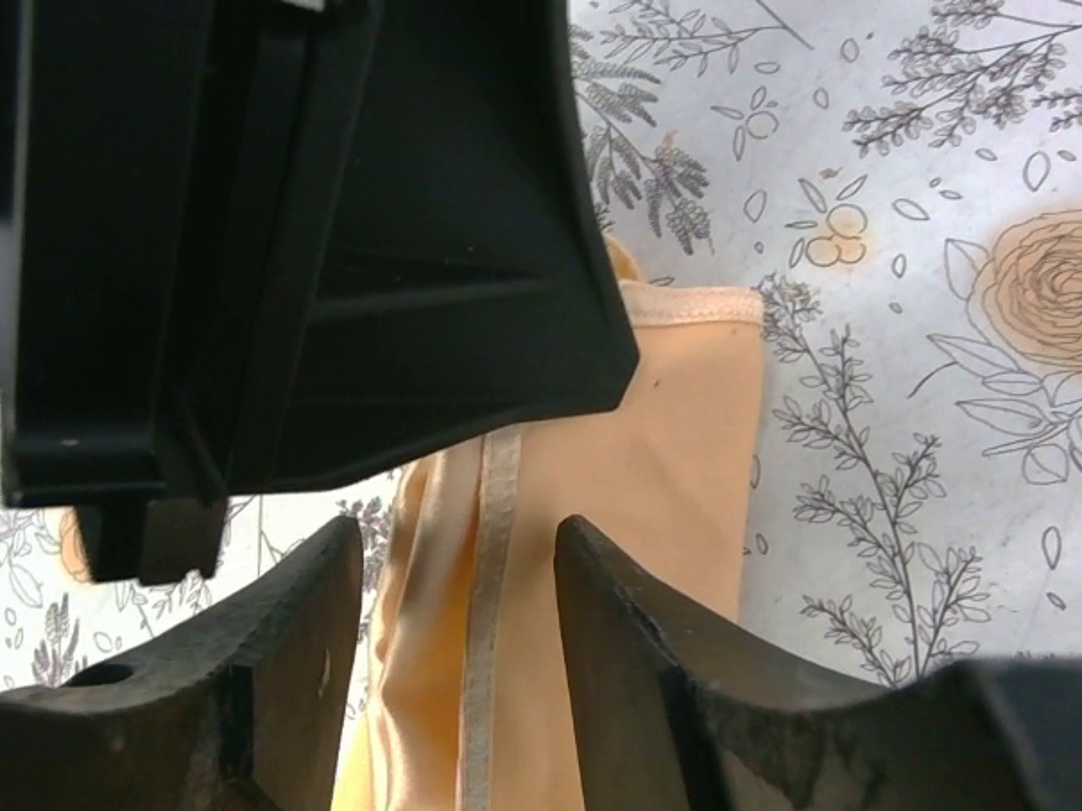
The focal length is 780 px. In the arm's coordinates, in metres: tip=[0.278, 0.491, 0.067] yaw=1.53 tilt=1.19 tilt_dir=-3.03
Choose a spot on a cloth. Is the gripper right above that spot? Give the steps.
Cloth: pixel (461, 529)
Spot straight below the gripper: (456, 533)
Error right in the picture ≈ 0.001 m
Error up in the picture ≈ 0.001 m
Picture right, in the arm's axes = (cos(yaw), sin(yaw)) = (cos(1.53), sin(1.53)) = (0.041, 0.999)
Picture up, in the arm's axes = (-sin(yaw), cos(yaw)) = (-0.999, 0.041)
Move = error right * picture right + error up * picture up = 0.001 * (0.041, 0.999) + 0.001 * (-0.999, 0.041) = (-0.001, 0.001) m
Target = tip + move = (0.278, 0.491) + (-0.001, 0.001) = (0.277, 0.492) m
Length of the move = sqrt((-0.001)^2 + 0.001^2) = 0.001 m
Lined up (within 0.02 m)? 0.001 < 0.02, so yes
